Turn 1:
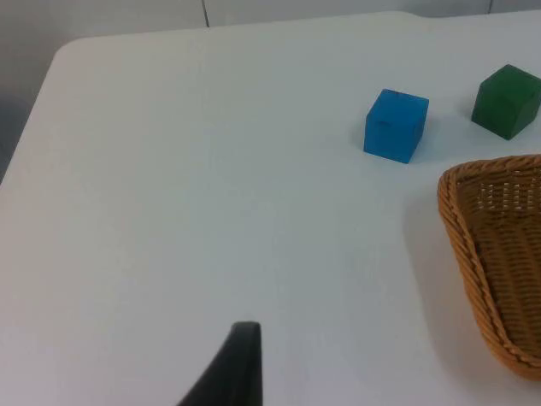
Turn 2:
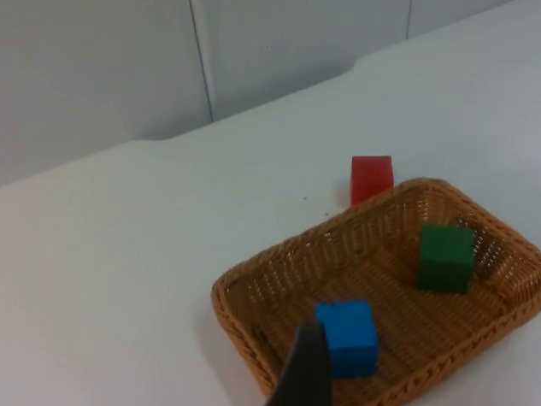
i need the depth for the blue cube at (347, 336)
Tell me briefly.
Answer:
The camera is 0.451 metres from the blue cube at (347, 336).
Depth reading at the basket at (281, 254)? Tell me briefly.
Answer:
0.527 metres from the camera.
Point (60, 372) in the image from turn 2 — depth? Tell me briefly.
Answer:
Its depth is about 0.515 metres.
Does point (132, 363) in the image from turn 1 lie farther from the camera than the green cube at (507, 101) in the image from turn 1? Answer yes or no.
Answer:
no
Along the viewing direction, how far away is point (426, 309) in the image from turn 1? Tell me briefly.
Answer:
The depth is 0.434 metres.
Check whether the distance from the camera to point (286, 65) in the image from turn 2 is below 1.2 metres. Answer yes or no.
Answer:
yes
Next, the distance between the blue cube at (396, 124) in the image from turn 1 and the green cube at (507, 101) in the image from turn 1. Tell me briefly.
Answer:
The distance is about 0.117 metres.
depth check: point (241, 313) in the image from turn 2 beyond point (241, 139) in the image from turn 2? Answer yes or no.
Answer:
no
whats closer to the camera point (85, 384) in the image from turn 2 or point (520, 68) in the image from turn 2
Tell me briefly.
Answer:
It's point (85, 384) in the image from turn 2.
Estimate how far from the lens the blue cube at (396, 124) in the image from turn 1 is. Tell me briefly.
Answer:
Its depth is about 0.518 metres.
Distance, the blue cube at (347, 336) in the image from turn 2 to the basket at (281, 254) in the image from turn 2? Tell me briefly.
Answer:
approx 0.114 metres
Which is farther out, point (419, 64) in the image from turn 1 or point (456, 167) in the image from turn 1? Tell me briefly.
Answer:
That's point (419, 64) in the image from turn 1.
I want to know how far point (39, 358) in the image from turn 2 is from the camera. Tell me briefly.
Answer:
0.528 metres from the camera.
